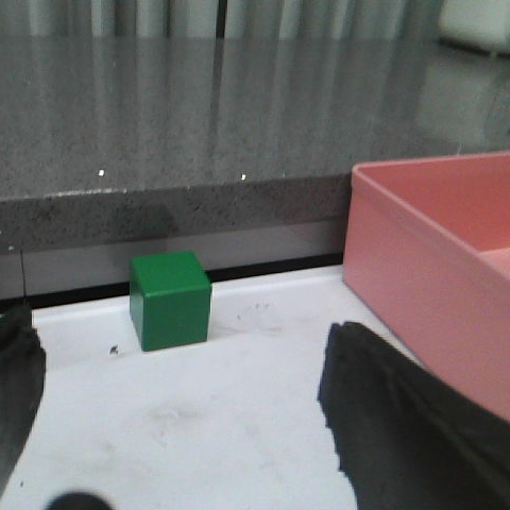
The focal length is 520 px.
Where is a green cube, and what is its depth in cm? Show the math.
Position in the image: (170, 289)
Edge pixels: (165, 254), (176, 346)
Span in pixels = √((176 - 165)² + (346 - 254)²) = 93 px
True span ≈ 6.7 cm
Depth = focal length · true span / span in pixels = 520 · 6.7 / 93 = 37.5 cm
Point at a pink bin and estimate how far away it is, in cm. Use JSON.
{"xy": [440, 249], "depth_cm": 33.2}
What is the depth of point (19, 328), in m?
0.10
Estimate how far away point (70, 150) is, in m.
0.44
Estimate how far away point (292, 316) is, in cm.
41.1
